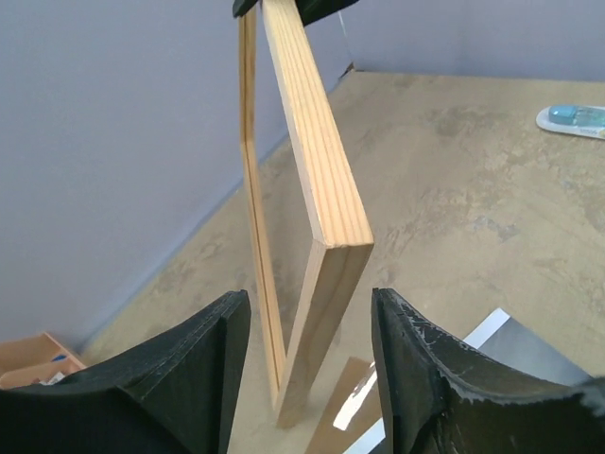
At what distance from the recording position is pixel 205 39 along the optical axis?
26.24 inches

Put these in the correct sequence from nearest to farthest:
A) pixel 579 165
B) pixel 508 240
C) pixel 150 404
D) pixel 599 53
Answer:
pixel 150 404 → pixel 508 240 → pixel 579 165 → pixel 599 53

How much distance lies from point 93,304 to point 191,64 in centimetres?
40.1

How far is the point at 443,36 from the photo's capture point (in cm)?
76.8

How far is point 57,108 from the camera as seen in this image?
1.772 ft

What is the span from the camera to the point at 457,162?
602 millimetres

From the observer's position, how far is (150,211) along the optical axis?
2.192ft

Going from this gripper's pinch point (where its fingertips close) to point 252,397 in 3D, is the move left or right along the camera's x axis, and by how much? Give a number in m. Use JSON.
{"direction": "left", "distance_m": 0.058}

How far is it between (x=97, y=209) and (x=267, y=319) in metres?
0.31

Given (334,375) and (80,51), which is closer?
(334,375)

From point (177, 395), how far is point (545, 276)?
459mm

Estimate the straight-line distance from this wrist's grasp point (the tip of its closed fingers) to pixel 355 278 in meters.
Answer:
0.04

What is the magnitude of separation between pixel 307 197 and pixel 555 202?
44.8 cm

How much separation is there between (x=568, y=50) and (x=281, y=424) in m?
0.72

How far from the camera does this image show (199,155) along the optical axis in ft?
2.33

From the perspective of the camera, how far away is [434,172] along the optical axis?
1.981 ft

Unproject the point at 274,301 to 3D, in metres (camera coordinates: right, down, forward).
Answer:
(-0.033, 0.089, 0.493)

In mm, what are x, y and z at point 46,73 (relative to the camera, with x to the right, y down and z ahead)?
(-314, -189, 522)

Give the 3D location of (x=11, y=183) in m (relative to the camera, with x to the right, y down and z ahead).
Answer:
(-0.357, -0.054, 0.523)

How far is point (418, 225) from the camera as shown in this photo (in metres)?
0.55

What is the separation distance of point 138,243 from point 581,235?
62.7cm

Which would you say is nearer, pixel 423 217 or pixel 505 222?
pixel 505 222

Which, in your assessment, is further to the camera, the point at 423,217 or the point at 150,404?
the point at 423,217

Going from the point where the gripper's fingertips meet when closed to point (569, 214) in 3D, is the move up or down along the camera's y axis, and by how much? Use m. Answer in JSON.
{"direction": "up", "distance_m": 0.042}

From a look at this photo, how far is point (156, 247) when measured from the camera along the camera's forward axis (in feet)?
2.26

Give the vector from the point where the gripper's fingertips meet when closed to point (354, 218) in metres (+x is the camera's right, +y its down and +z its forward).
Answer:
(0.018, -0.030, 0.019)

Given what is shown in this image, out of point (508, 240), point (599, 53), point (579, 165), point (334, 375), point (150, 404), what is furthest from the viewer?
point (599, 53)
